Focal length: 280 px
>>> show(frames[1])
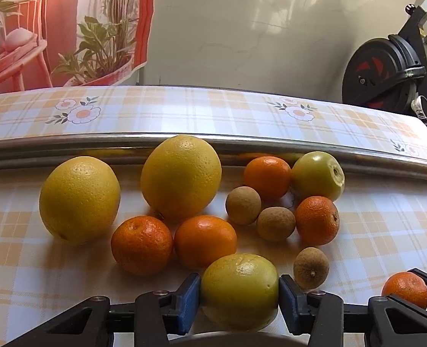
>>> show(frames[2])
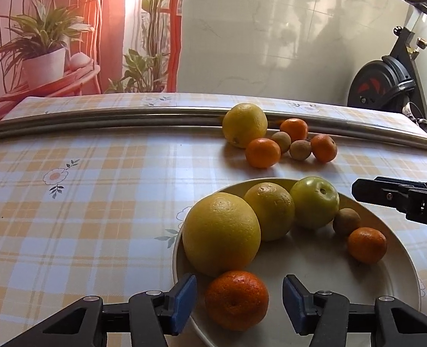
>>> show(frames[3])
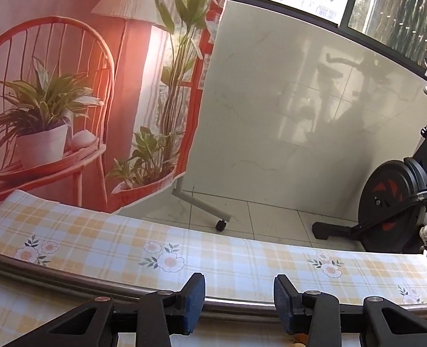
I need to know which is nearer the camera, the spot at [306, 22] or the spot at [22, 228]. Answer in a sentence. In the comparison between the spot at [306, 22] and the spot at [22, 228], the closer to the camera is the spot at [22, 228].
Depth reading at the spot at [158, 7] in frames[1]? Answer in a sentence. The camera sees the spot at [158, 7] in frames[1] at a depth of 105 cm.
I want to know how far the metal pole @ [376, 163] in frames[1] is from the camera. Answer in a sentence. The depth of the metal pole @ [376, 163] in frames[1] is 27 cm.
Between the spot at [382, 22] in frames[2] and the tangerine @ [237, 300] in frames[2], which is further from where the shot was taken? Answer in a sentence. Between the spot at [382, 22] in frames[2] and the tangerine @ [237, 300] in frames[2], the one that lies farther from the camera is the spot at [382, 22] in frames[2].
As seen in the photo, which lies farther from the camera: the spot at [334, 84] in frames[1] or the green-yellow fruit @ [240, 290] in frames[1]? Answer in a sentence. Of the spot at [334, 84] in frames[1] and the green-yellow fruit @ [240, 290] in frames[1], the one farther from the camera is the spot at [334, 84] in frames[1].
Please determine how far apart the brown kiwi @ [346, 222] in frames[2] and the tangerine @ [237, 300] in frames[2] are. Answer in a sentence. As the crow flies, the brown kiwi @ [346, 222] in frames[2] to the tangerine @ [237, 300] in frames[2] is 13 cm.
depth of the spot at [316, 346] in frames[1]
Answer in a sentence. The spot at [316, 346] in frames[1] lies at roughly 6 cm from the camera.
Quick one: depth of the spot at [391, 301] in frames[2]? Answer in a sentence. The z-distance from the camera to the spot at [391, 301] in frames[2] is 8 cm.
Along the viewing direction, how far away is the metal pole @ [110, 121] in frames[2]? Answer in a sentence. The metal pole @ [110, 121] in frames[2] sits 37 cm from the camera.
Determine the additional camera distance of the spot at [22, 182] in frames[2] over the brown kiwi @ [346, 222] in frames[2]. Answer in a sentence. From the viewpoint, the spot at [22, 182] in frames[2] is farther than the brown kiwi @ [346, 222] in frames[2] by approximately 5 cm.
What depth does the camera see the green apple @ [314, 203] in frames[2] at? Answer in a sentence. From where the picture was taken, the green apple @ [314, 203] in frames[2] is about 23 cm away.
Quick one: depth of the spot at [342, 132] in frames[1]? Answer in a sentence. The spot at [342, 132] in frames[1] sits 35 cm from the camera.
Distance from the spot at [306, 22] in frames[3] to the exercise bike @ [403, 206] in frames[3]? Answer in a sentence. The 3D distance between the exercise bike @ [403, 206] in frames[3] and the spot at [306, 22] in frames[3] comes to 93 cm.
